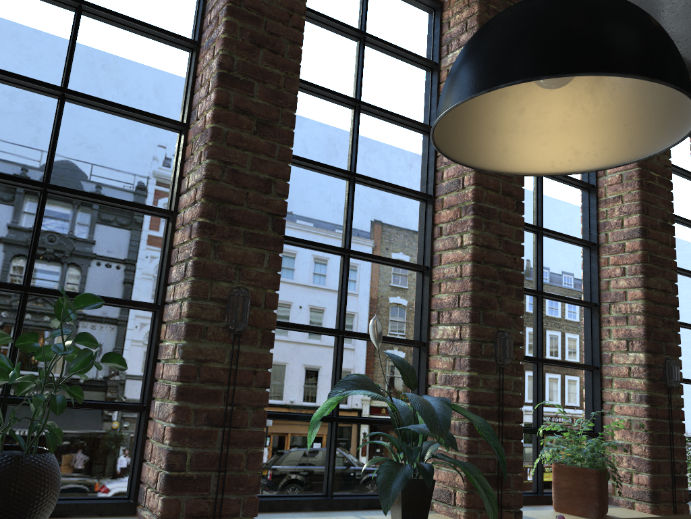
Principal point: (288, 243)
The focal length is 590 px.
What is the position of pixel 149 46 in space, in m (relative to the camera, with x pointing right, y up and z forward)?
(-0.53, 0.74, 2.24)

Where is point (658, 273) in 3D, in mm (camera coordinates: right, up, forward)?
(1956, -155, 3150)

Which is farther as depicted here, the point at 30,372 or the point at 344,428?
the point at 344,428

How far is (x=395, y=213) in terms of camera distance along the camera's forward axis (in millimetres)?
2706

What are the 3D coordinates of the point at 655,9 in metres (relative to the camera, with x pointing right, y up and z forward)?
(1.90, 1.22, 3.09)

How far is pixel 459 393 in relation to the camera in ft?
7.96

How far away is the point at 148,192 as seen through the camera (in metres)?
2.15

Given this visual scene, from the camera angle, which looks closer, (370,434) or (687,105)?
(687,105)

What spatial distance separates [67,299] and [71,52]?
37.8 inches

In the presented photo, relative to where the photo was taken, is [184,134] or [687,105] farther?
[184,134]

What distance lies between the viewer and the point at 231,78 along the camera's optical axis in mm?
2056

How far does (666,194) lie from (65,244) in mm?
3143

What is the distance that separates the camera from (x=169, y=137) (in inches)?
87.5

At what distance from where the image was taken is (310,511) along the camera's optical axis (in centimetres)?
222

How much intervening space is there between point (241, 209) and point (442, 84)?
4.70 feet

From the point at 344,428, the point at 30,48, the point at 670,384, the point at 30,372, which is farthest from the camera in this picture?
the point at 670,384

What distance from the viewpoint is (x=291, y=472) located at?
227 centimetres

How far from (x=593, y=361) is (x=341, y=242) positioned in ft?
5.62

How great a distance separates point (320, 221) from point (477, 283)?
708mm

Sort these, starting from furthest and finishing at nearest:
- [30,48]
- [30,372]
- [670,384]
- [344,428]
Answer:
[670,384], [344,428], [30,48], [30,372]

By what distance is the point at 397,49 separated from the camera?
2822 mm

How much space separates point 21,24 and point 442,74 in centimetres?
188

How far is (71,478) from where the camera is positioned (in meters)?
1.89
